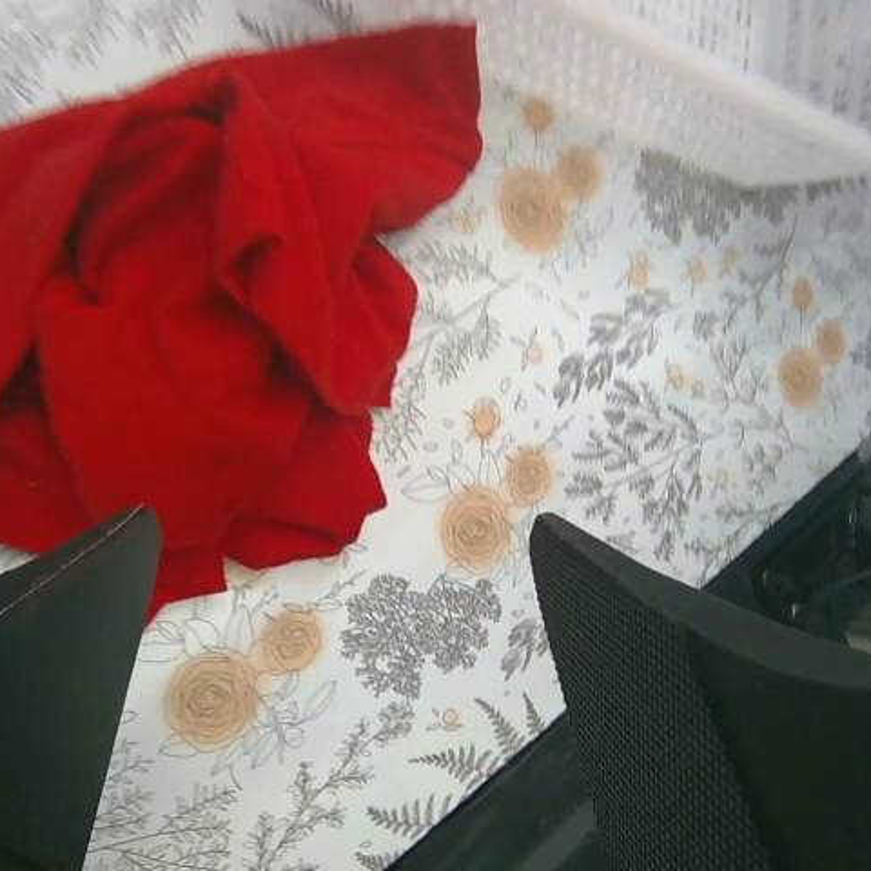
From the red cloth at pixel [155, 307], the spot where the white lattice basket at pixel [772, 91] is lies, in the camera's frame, 24.0 cm right, 10.5 cm up and 7.0 cm forward.
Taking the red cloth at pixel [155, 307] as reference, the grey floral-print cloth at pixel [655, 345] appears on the right side in the photo.
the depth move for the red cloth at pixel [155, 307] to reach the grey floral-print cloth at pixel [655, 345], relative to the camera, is farther
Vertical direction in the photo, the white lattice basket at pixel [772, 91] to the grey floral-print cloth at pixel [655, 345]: down.
